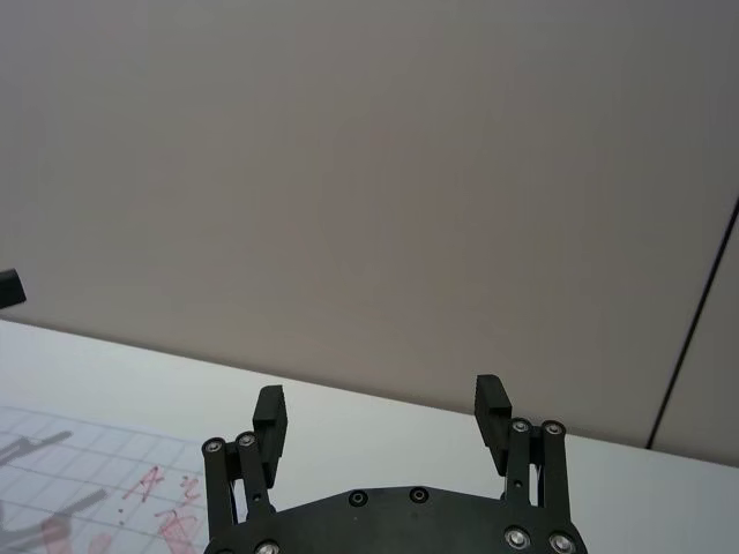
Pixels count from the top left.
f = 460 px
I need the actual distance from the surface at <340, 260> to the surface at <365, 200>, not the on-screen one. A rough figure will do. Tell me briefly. They're about 6 cm apart.
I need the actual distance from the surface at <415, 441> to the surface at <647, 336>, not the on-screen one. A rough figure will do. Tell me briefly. They're about 22 cm apart.
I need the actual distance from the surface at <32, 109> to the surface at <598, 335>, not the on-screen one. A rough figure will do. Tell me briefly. They're about 58 cm apart.
